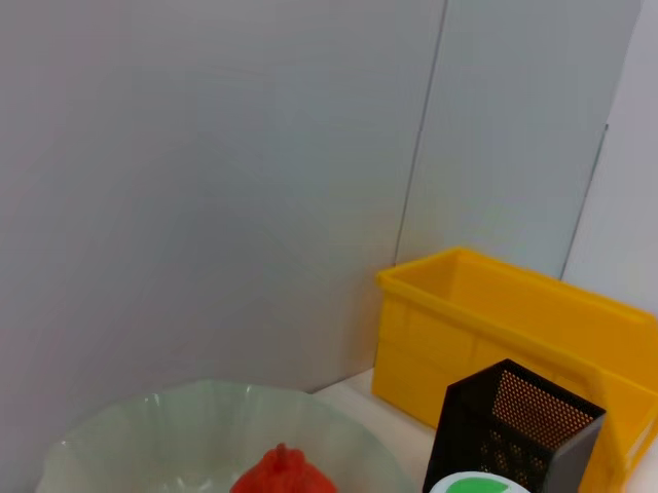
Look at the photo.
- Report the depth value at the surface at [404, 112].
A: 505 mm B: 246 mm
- A
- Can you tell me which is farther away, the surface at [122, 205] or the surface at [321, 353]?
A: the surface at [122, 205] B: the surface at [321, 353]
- B
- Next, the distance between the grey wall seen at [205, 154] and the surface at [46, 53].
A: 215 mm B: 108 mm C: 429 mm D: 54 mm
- B
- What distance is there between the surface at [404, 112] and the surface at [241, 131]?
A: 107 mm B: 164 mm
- B
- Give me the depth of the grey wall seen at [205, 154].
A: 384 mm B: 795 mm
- A
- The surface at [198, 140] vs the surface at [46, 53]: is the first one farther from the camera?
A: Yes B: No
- A
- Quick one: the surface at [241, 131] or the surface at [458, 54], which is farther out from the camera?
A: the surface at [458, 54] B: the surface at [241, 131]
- A
